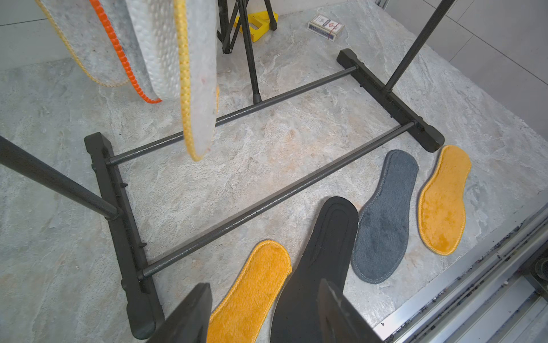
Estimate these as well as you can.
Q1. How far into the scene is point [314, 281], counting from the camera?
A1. I'd estimate 0.267 m.

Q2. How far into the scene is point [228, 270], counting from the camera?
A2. I'd estimate 0.270 m.

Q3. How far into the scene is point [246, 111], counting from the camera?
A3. I'd estimate 0.387 m.

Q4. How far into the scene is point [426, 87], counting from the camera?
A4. I'd estimate 0.496 m.

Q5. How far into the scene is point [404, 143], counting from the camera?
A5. I'd estimate 0.404 m.

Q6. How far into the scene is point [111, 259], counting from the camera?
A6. I'd estimate 0.263 m.

